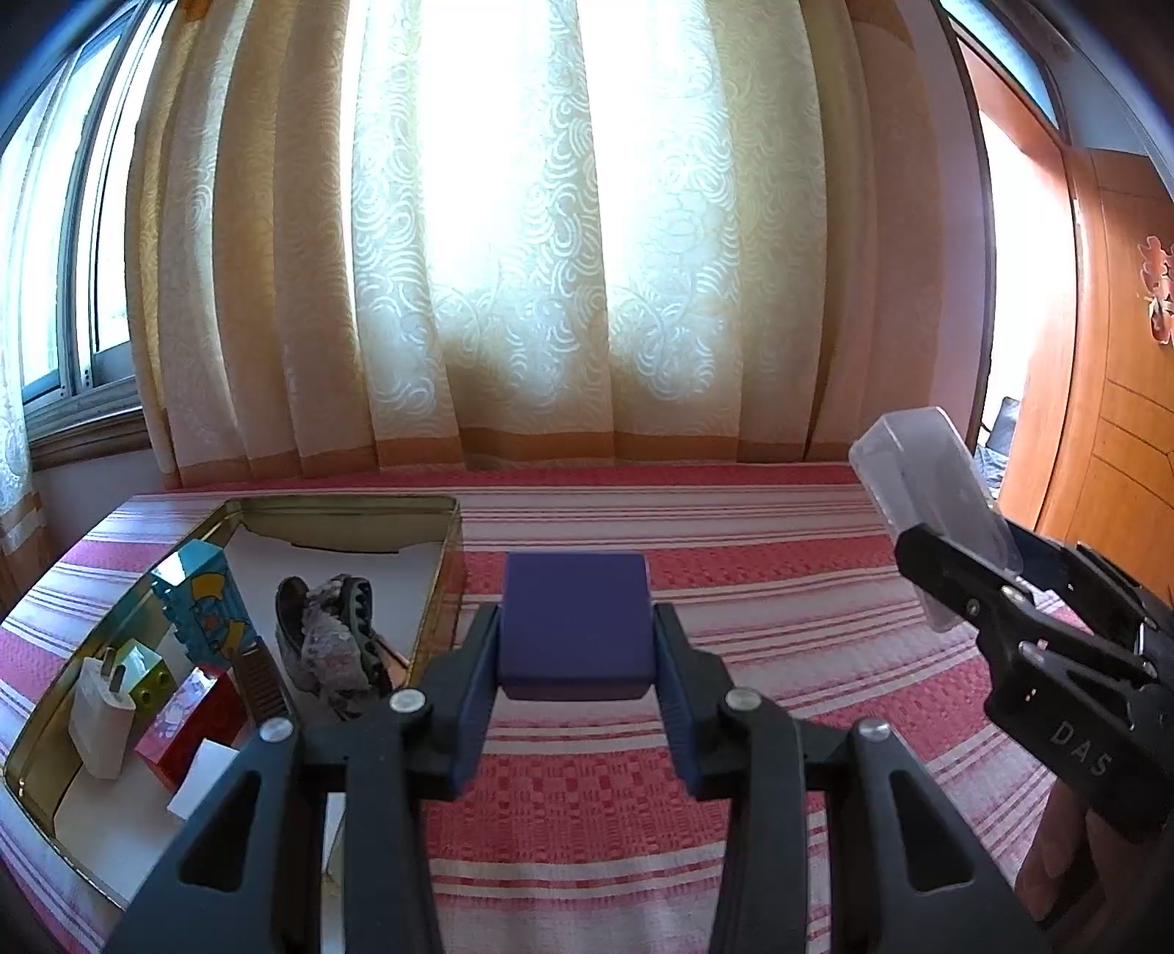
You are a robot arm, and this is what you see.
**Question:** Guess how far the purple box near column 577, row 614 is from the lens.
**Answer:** Approximately 10.7 cm.

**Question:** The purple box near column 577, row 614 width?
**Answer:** 3.7 cm, roughly.

